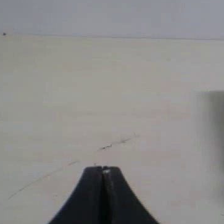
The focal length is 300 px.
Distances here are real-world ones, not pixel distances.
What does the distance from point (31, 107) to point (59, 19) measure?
0.920 feet

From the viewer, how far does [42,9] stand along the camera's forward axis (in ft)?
2.105

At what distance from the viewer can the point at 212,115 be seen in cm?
45.1

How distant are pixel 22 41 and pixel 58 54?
103mm

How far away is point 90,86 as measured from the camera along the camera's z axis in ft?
1.670

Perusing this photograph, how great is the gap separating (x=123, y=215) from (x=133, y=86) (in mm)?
438

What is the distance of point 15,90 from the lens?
0.489 metres

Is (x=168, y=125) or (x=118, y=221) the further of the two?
(x=168, y=125)

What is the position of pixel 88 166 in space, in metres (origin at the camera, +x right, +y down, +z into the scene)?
(-0.029, 0.064, 0.360)

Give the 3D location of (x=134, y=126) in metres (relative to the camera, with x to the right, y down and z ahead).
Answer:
(0.031, 0.020, 0.424)

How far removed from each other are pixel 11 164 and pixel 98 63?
284 millimetres

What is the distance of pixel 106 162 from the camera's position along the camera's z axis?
0.366 meters

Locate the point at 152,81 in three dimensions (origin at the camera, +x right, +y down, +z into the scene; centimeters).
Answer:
(7.1, -5.4, 52.9)

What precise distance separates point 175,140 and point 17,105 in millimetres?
236

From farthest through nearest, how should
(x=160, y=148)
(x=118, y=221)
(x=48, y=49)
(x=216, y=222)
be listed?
(x=48, y=49) > (x=160, y=148) > (x=216, y=222) > (x=118, y=221)

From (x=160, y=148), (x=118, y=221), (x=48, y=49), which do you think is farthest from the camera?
(x=48, y=49)

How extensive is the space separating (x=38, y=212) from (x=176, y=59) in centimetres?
40.8

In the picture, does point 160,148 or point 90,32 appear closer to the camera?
point 160,148

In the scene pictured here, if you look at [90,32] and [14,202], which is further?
[90,32]

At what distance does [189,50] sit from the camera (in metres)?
0.635

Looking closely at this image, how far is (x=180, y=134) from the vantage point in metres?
0.413

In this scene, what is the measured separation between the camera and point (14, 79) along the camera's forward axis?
516 millimetres

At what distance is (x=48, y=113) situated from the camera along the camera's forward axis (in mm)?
441
